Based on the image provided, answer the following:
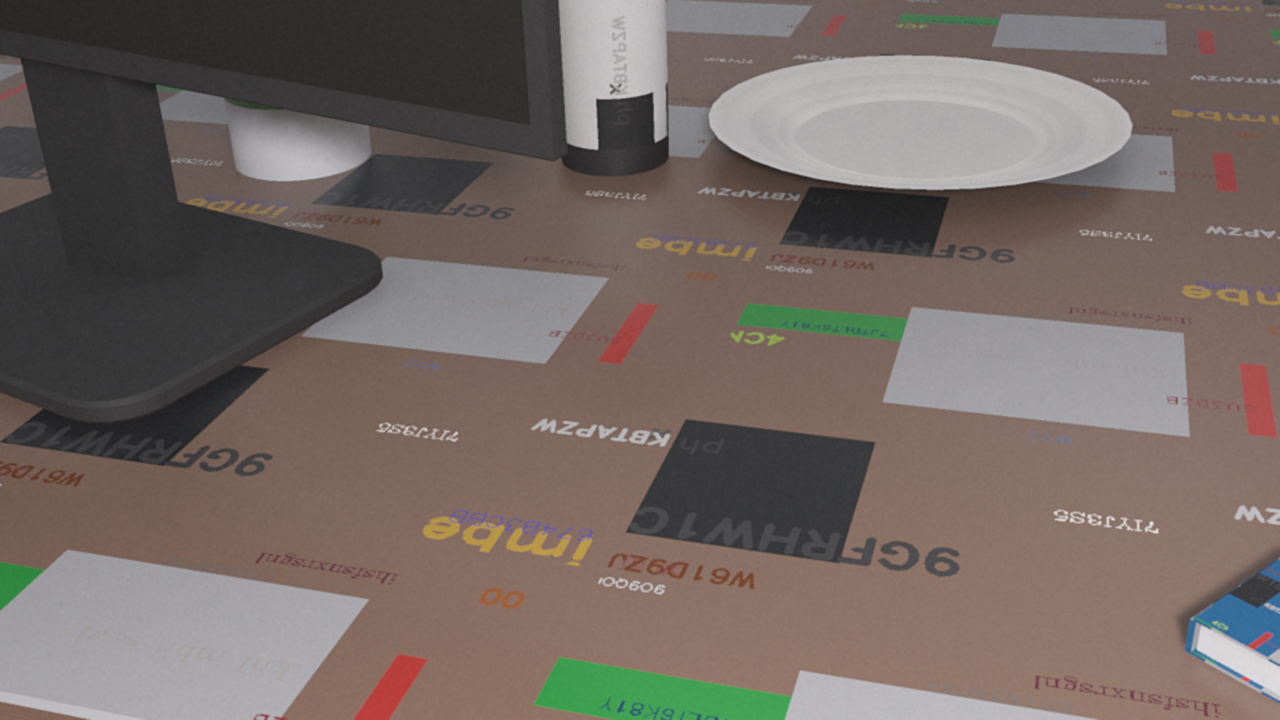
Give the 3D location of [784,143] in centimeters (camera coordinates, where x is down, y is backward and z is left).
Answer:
(-11.8, -80.4, -7.9)

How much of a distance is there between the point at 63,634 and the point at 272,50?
0.22 meters

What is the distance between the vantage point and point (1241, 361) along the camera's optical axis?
22.94 inches

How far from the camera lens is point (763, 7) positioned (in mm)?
1092

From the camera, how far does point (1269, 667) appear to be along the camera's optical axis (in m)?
0.41

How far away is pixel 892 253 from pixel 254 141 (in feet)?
1.15

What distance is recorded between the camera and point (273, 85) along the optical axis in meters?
0.55

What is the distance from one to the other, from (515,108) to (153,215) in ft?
0.79

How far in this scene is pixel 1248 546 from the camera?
0.47 meters

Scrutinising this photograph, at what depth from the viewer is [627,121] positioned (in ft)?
2.54

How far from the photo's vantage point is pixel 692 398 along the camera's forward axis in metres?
0.57

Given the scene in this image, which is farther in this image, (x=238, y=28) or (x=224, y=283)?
(x=224, y=283)

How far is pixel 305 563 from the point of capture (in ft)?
1.58

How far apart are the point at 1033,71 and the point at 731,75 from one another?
18.9cm

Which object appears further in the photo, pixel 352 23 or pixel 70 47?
pixel 70 47

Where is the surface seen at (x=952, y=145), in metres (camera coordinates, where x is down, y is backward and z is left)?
(-0.117, -0.803, -0.171)

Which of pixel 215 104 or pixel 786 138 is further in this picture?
pixel 215 104

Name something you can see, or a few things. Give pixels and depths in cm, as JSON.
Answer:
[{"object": "plate", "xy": [920, 122], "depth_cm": 83.8}]
